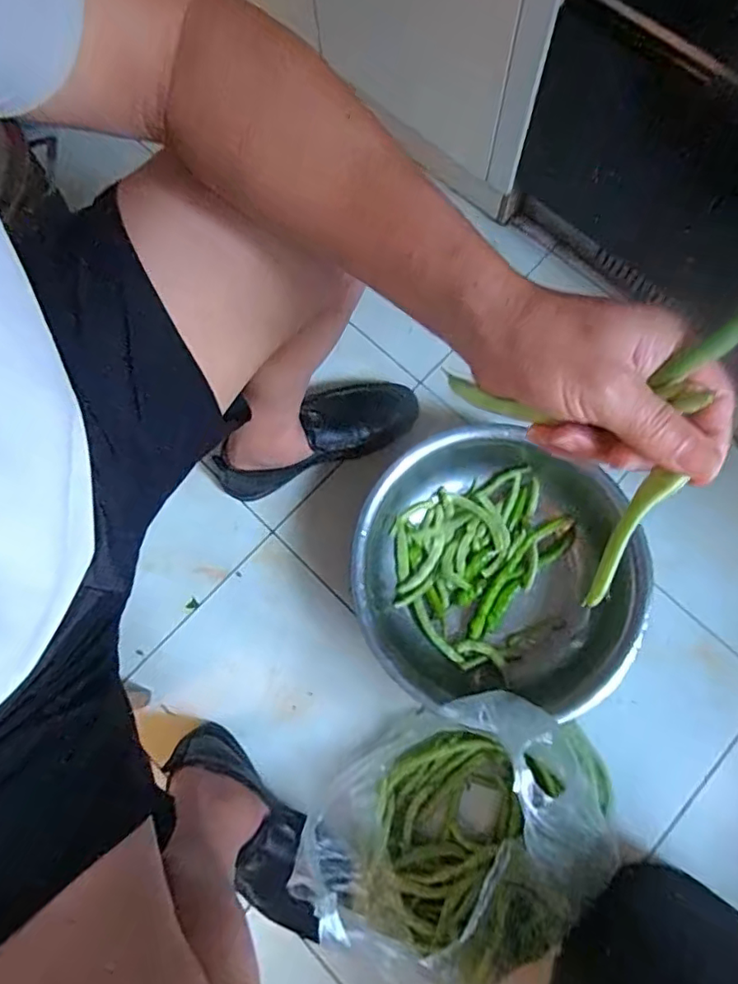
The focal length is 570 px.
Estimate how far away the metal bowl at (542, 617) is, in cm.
70.8
